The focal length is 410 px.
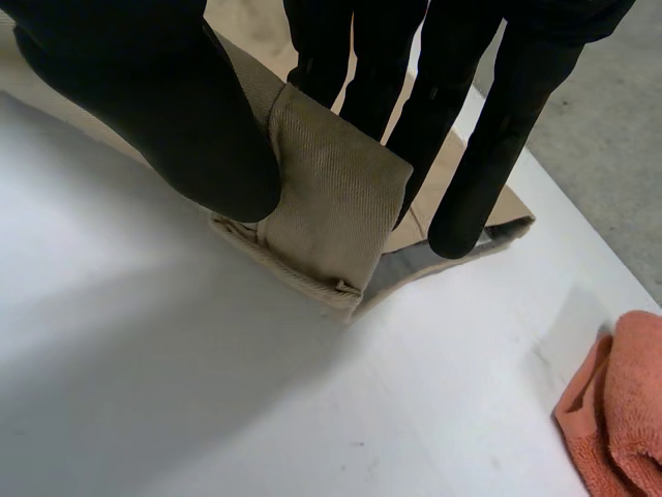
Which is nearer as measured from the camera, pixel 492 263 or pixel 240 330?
pixel 240 330

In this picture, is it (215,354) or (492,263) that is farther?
(492,263)

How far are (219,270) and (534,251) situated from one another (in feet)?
1.125

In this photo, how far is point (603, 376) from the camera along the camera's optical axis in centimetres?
31.9

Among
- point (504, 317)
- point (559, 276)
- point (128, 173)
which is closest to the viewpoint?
point (128, 173)

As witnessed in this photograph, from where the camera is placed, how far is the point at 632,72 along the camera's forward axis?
1.745ft

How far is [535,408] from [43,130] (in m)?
0.325

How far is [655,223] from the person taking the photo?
0.555m

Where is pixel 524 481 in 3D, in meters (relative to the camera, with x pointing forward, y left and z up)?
(0.229, -0.112, -0.134)

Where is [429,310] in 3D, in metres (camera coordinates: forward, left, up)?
(0.265, -0.067, -0.042)

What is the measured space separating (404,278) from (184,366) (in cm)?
15.3

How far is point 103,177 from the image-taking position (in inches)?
7.41

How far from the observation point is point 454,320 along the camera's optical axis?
0.899 ft

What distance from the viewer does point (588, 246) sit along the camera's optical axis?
53.0 cm

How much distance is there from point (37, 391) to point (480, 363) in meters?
0.237

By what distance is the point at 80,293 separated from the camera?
6.15 inches

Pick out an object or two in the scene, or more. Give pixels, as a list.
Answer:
- shorts (331, 207)

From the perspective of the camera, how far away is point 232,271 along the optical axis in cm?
19.8
